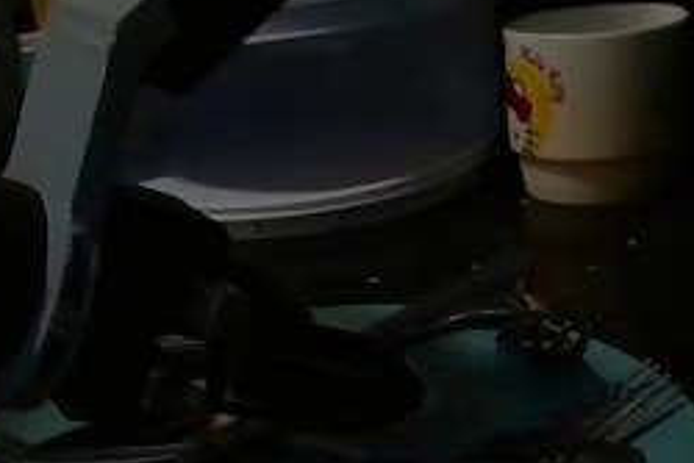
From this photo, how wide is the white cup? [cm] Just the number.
8.0
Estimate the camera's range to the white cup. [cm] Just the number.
50.4
